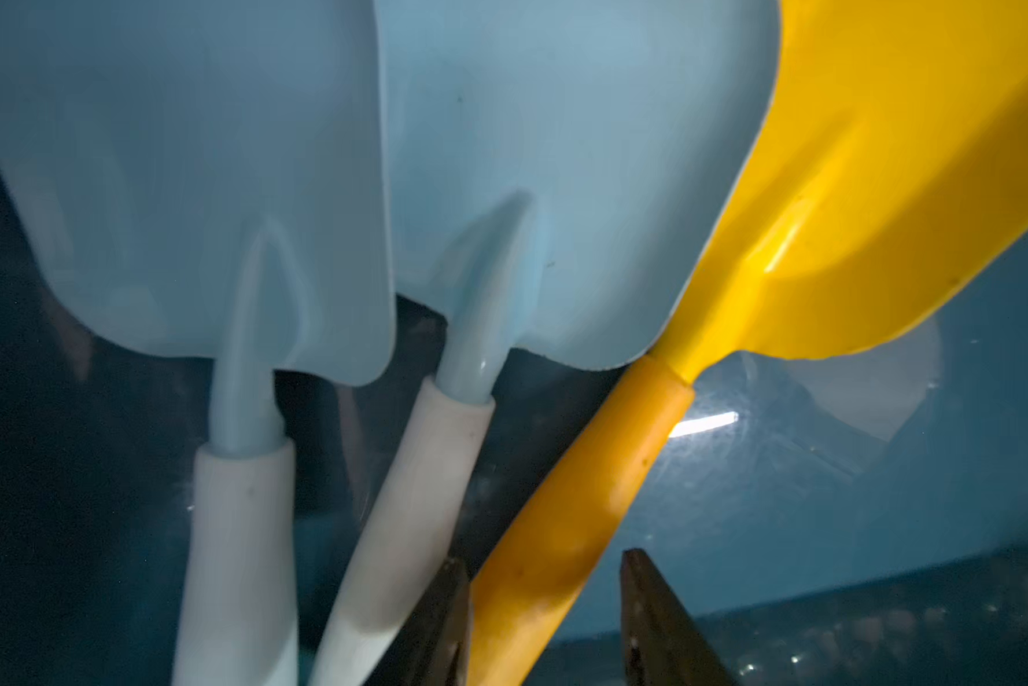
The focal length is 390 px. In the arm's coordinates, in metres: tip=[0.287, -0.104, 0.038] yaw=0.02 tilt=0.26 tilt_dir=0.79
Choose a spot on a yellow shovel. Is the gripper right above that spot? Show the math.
Yellow shovel: pixel (939, 125)
Going straight down, the gripper lands at: (546, 567)
Offset right in the image ≈ 0.089 m
Offset up in the image ≈ 0.095 m
Image right, in the arm's axes = (cos(yaw), sin(yaw)) = (cos(0.02), sin(0.02)) = (1.000, 0.020)
Image up, in the arm's axes = (-sin(yaw), cos(yaw)) = (-0.020, 1.000)
Move = offset right × image right + offset up × image up = 0.089 × (1.000, 0.020) + 0.095 × (-0.020, 1.000) = (0.087, 0.097) m
New position = tip + move = (0.287, -0.104) + (0.087, 0.097) = (0.374, -0.007) m
Distance to move = √(0.087² + 0.097²) = 0.130 m
Lined up (within 0.02 m)? 0.130 ≥ 0.02, so no
